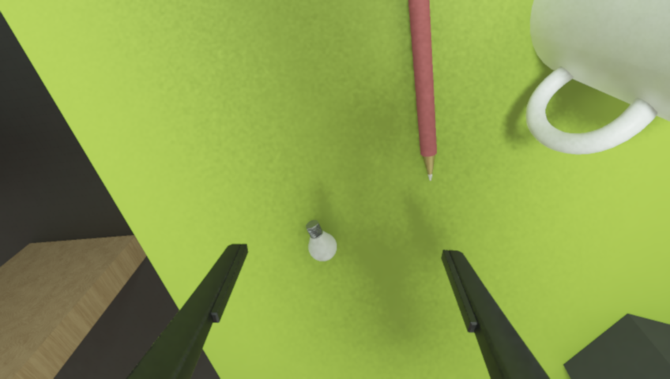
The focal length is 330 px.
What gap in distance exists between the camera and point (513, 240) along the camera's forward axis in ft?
0.969

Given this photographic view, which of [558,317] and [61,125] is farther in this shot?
[61,125]

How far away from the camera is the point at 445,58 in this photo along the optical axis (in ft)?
0.709

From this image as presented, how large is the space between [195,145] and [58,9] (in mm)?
117

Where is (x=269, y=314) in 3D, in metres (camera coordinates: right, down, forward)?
(-0.075, 0.142, 0.370)

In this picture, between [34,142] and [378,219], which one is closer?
[378,219]

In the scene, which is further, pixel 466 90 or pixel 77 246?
pixel 77 246

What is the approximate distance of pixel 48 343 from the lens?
96.4cm

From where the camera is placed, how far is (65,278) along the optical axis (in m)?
1.180

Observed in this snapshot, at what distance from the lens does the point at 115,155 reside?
26.8cm

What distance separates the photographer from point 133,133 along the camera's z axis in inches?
10.11

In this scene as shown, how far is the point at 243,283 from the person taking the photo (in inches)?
13.56

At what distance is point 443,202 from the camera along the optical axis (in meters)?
0.277

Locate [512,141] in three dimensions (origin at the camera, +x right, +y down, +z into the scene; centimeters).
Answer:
(13.3, -3.6, 24.5)

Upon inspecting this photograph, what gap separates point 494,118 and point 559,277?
189 millimetres

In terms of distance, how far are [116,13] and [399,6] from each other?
18.2cm

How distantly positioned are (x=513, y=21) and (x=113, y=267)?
1445mm
